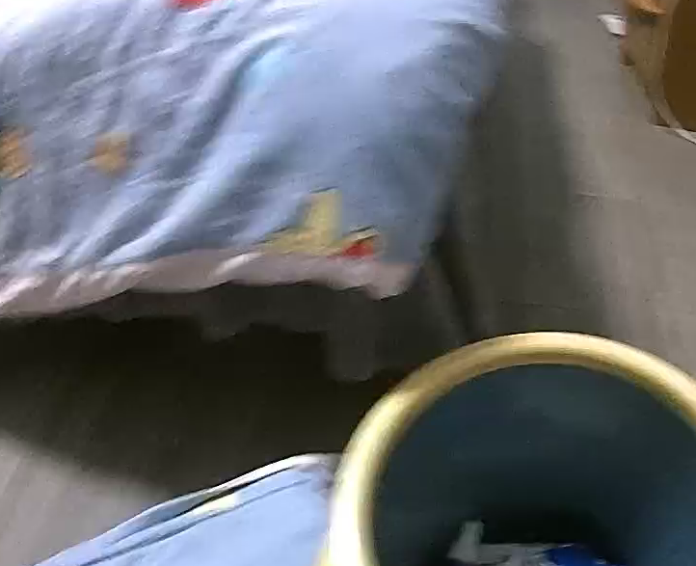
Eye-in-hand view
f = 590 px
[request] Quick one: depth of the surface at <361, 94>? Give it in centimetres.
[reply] Approximately 33.7 centimetres.
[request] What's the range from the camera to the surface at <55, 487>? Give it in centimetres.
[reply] Approximately 65.6 centimetres.
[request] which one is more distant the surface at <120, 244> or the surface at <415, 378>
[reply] The surface at <120, 244>.
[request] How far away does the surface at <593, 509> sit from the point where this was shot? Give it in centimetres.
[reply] Approximately 43.6 centimetres.
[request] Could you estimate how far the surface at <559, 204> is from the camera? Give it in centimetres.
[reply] Approximately 98.3 centimetres.
